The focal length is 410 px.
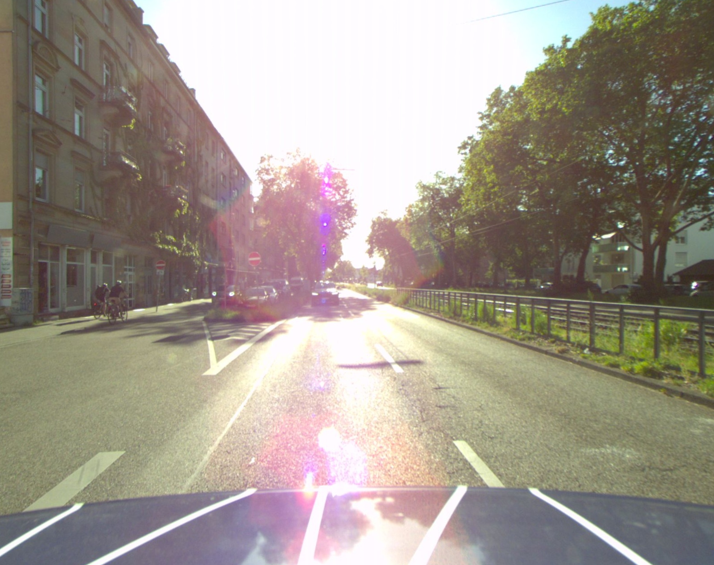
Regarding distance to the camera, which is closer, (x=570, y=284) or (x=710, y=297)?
(x=710, y=297)

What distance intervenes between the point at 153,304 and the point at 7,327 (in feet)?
45.7

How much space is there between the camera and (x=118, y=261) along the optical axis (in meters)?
22.1

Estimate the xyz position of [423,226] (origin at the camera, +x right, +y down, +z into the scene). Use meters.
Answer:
(9.88, -8.70, 64.49)

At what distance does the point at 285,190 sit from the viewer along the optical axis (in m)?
54.2

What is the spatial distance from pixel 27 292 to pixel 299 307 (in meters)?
13.9

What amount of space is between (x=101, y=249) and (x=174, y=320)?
6.34 meters

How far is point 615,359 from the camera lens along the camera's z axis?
297 inches

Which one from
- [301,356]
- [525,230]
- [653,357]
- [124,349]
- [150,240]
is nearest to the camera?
[653,357]

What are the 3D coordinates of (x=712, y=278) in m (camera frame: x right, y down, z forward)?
(40.58, -0.50, 50.81)

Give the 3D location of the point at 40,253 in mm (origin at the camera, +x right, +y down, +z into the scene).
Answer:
(-13312, -1218, 16039)

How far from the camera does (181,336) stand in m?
12.9

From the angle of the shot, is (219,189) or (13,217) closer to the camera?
(13,217)

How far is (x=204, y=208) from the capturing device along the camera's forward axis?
127ft

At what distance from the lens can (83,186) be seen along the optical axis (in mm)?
19068

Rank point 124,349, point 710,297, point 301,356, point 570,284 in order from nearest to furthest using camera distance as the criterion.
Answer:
1. point 301,356
2. point 124,349
3. point 710,297
4. point 570,284

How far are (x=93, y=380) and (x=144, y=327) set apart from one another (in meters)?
9.30

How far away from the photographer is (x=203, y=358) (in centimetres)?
906

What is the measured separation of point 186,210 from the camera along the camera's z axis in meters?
30.3

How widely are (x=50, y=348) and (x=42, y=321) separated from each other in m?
6.34

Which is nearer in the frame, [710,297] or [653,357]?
[653,357]

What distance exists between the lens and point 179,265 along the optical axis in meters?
31.3

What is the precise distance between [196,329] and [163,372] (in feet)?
23.9
